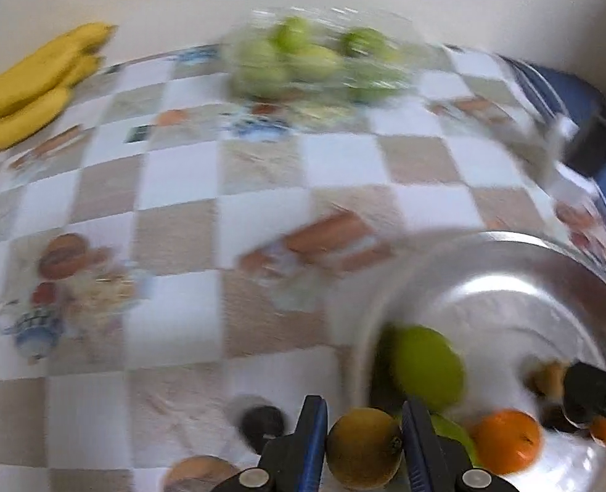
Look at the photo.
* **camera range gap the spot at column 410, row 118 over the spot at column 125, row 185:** 51 mm.
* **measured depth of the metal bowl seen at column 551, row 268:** 234 mm.
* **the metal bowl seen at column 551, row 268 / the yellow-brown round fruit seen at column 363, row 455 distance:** 217 mm.
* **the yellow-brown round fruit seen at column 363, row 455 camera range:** 101 mm.
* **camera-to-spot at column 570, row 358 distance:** 215 mm.
